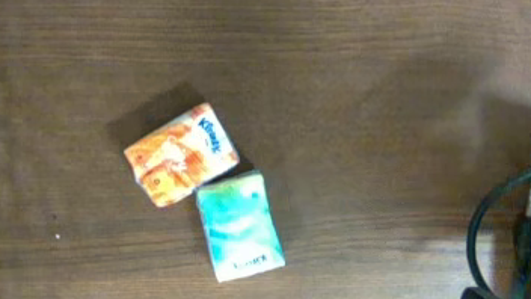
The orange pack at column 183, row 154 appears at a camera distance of 375 millimetres.
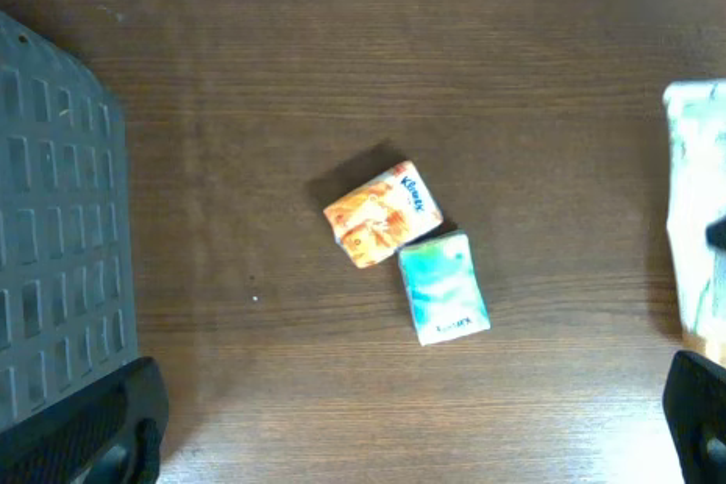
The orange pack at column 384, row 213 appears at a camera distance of 373 millimetres.
